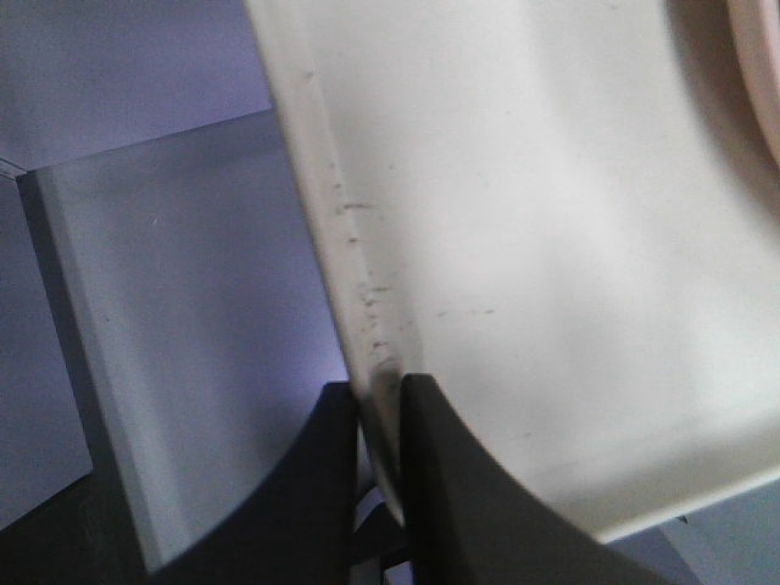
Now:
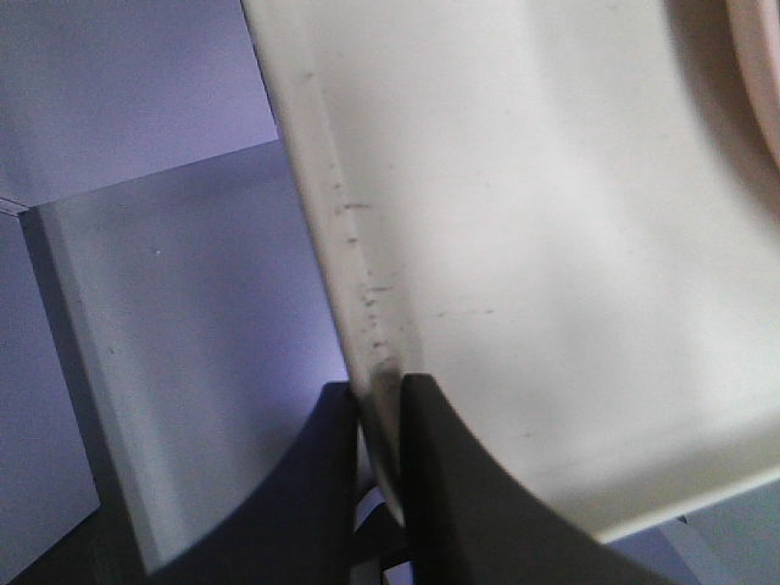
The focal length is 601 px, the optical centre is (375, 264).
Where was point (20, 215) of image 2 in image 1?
[17, 178]
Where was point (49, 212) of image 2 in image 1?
[46, 177]
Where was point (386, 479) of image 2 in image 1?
on the gripper
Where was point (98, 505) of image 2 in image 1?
[91, 469]
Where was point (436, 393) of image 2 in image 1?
on the gripper
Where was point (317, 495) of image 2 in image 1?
on the gripper
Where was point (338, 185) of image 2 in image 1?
moved
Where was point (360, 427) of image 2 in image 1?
on the gripper
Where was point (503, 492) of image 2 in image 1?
on the gripper
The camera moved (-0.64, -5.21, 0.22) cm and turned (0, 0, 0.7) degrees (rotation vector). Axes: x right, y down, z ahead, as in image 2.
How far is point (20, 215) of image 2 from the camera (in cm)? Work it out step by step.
In image 1: (17, 178)
Lens distortion: small
With the camera's turn undone = (17, 178) rotated by (0, 0, -0.7) degrees = (16, 182)
Shift in y = 182 - 215 = -33 px
Pixels from centre = 182 - 264 = -82 px
Depth = (focal length · move down - pixels from centre · move ahead) / shift = (601 · (-5.21) - (-82) · 0.22) / (-33) = (-3131.21 - (-18.04)) / (-33) = -3113.17 / (-33) = 94.3 cm
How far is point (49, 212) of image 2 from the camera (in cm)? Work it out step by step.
In image 1: (46, 177)
Lens distortion: small
With the camera's turn undone = (46, 177) rotated by (0, 0, -0.7) degrees = (45, 181)
Shift in y = 181 - 212 = -31 px
Pixels from centre = 181 - 264 = -83 px
Depth = (focal length · move down - pixels from centre · move ahead) / shift = (601 · (-5.21) - (-83) · 0.22) / (-31) = (-3131.21 - (-18.26)) / (-31) = -3112.95 / (-31) = 100.4 cm
